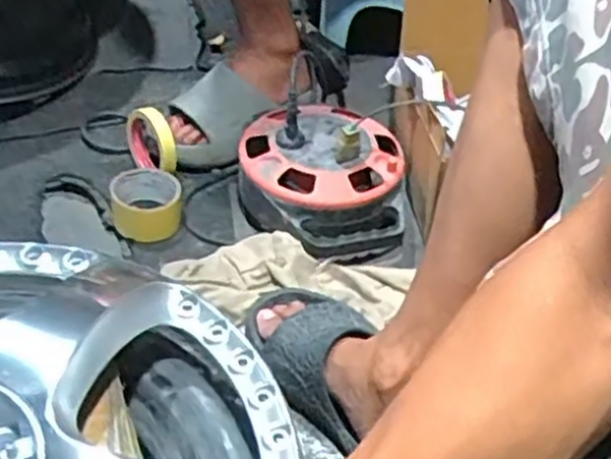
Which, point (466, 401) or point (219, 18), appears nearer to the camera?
point (466, 401)

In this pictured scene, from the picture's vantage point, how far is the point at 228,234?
0.982 m

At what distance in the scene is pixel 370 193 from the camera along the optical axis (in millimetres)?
895

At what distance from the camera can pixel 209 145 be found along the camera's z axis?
1055 mm

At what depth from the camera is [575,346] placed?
314 mm

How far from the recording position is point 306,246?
87.6 centimetres

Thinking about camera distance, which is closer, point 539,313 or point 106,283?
point 539,313

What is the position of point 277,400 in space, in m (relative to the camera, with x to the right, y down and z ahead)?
(-0.019, 0.118, 0.521)

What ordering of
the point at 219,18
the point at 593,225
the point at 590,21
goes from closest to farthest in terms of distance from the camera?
1. the point at 593,225
2. the point at 590,21
3. the point at 219,18

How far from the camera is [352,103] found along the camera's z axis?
49.95 inches

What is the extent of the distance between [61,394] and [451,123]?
20.30 inches

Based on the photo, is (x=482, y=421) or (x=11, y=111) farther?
(x=11, y=111)

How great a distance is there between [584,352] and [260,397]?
0.873ft

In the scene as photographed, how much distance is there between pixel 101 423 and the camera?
0.513 metres

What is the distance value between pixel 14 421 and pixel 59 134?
705mm

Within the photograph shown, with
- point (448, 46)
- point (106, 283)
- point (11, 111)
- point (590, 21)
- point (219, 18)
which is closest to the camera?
point (590, 21)

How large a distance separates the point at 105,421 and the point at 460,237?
0.294 meters

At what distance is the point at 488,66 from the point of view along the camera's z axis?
56.5 centimetres

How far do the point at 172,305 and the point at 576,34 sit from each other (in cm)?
33.9

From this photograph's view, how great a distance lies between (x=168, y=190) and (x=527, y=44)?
0.575 meters

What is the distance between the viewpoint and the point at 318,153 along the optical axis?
943 mm

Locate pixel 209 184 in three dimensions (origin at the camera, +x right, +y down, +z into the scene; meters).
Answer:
(-0.127, -0.060, 1.042)

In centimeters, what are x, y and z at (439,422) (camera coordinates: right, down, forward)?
(5.8, 8.3, 32.0)
